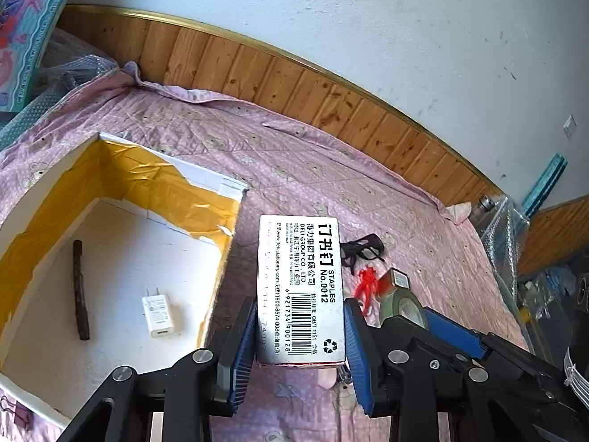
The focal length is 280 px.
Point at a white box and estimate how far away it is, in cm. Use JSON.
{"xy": [301, 322], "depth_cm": 10.8}
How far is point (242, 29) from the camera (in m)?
0.56
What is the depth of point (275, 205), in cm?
52.2
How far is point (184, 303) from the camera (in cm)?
31.3
